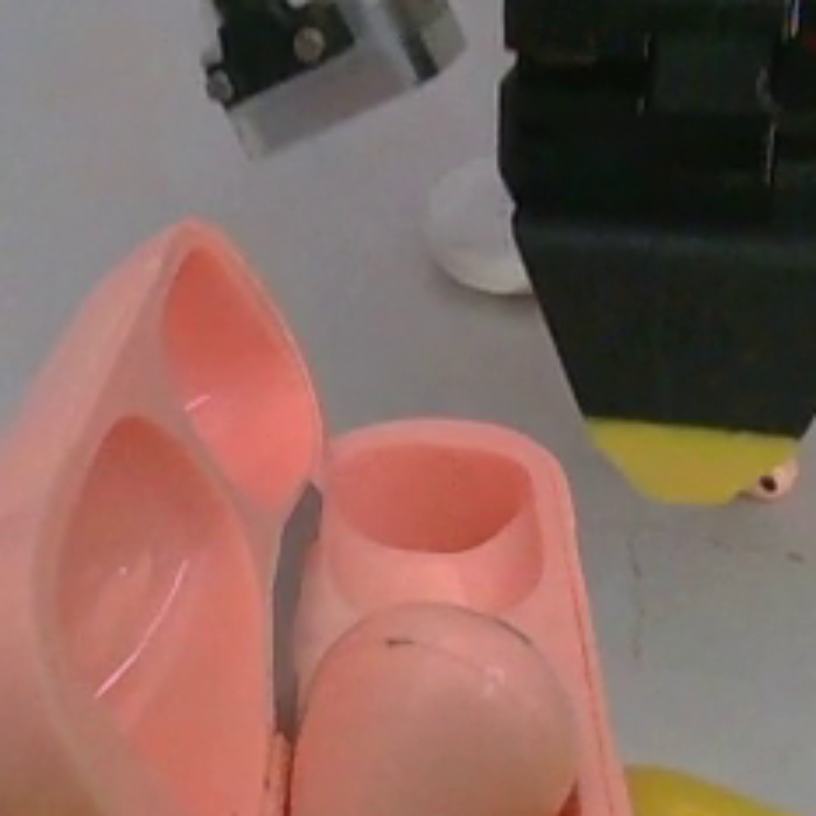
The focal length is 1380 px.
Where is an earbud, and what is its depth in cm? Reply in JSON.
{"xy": [432, 772], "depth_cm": 6.9}
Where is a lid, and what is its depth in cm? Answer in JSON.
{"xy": [26, 653], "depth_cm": 6.0}
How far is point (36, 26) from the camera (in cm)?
52.3
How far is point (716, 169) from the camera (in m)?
0.216
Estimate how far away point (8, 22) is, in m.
0.527
